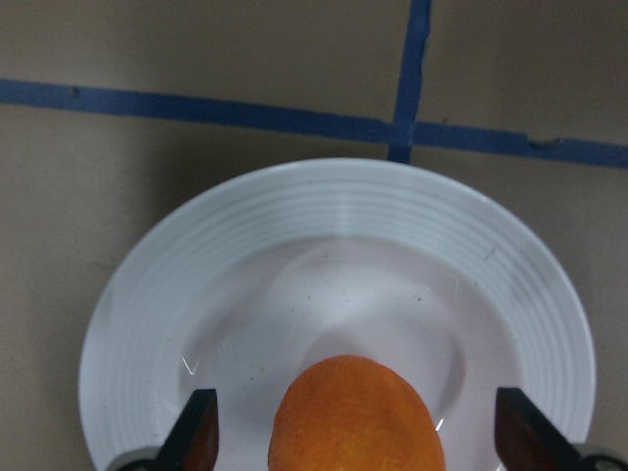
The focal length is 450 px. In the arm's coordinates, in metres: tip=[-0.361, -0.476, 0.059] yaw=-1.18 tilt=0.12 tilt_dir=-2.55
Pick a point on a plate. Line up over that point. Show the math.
Plate: pixel (299, 264)
Where the gripper would land: (345, 362)
Offset right in the image ≈ -0.018 m
Offset up in the image ≈ 0.039 m
Image right, in the arm's axes = (cos(yaw), sin(yaw)) = (cos(-1.18), sin(-1.18)) = (0.381, -0.925)
Image up, in the arm's axes = (-sin(yaw), cos(yaw)) = (0.925, 0.381)
Move = offset right × image right + offset up × image up = -0.018 × (0.381, -0.925) + 0.039 × (0.925, 0.381) = (0.029, 0.032) m
New position = tip + move = (-0.361, -0.476) + (0.029, 0.032) = (-0.332, -0.444) m
Distance to move = √(0.029² + 0.032²) = 0.043 m
Already lined up (within 0.02 m)? 0.043 ≥ 0.02, so no
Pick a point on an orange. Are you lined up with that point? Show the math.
Orange: pixel (349, 416)
Where the gripper would land: (345, 362)
Offset right in the image ≈ -0.001 m
Offset up in the image ≈ -0.009 m
Image right, in the arm's axes = (cos(yaw), sin(yaw)) = (cos(-1.18), sin(-1.18)) = (0.381, -0.925)
Image up, in the arm's axes = (-sin(yaw), cos(yaw)) = (0.925, 0.381)
Move = offset right × image right + offset up × image up = -0.001 × (0.381, -0.925) + (-0.009) × (0.925, 0.381) = (-0.009, -0.003) m
New position = tip + move = (-0.361, -0.476) + (-0.009, -0.003) = (-0.370, -0.479) m
Distance to move = √((-0.009)² + (-0.003)²) = 0.009 m
Lined up (within 0.02 m)? 0.009 < 0.02, so yes
